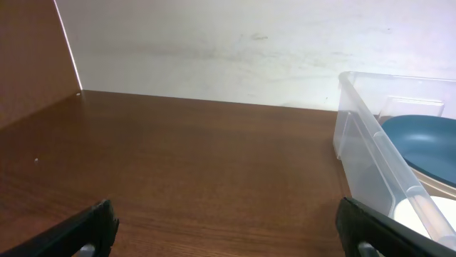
left or right of the jaws: the container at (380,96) -> right
Let me know the depth of the container. Use cm. A rough figure will do. Digits only. -> 43
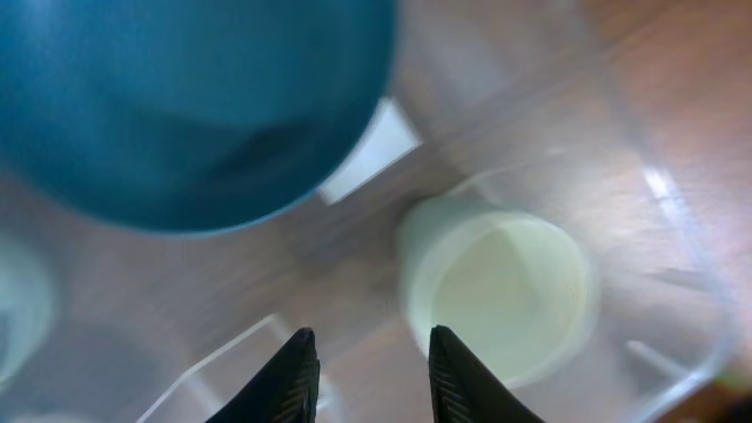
left or right of the jaws: the blue bowl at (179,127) -> left
Let me know the depth of the blue bowl. Use cm. A rough figure will do. Digits only. -> 23
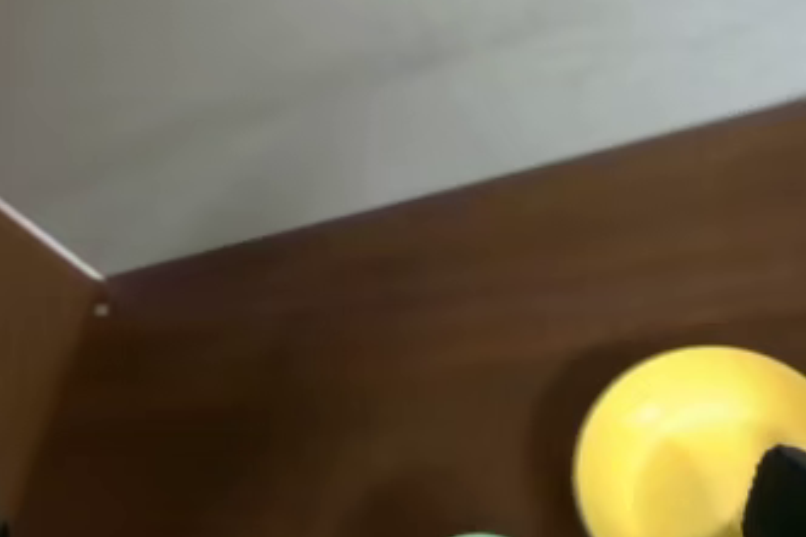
left or right of the jaws: the yellow bowl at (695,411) -> right
Let me know the depth of the yellow bowl. Use cm. A rough figure will do. Digits only. -> 40
